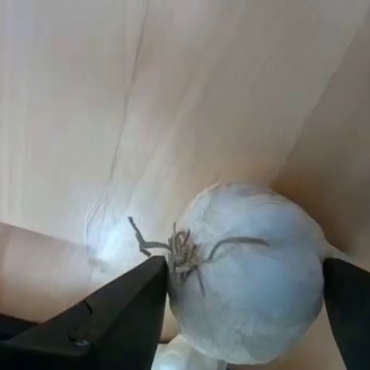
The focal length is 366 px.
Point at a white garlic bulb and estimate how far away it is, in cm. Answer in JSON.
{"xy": [246, 274], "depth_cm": 9.1}
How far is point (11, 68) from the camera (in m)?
0.093
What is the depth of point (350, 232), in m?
0.121
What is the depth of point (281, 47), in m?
0.086
